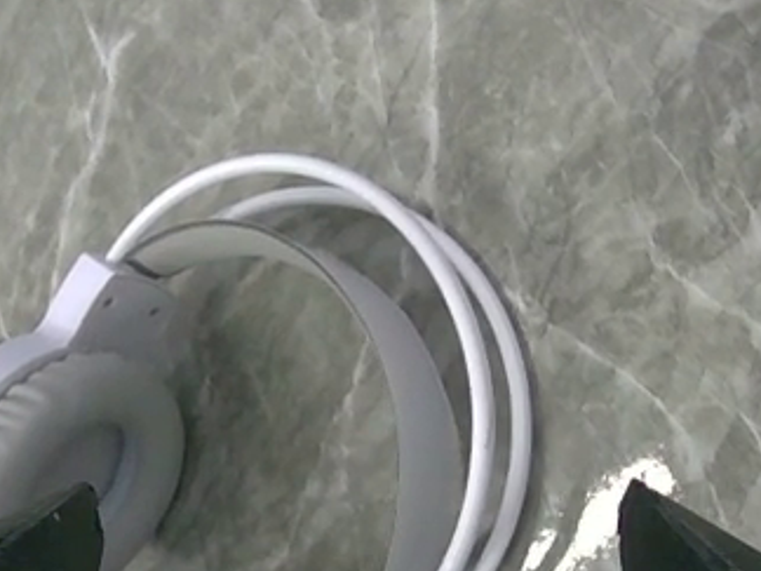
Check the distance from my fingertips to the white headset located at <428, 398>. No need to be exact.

Around 15 centimetres.

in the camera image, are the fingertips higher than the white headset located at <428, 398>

No.

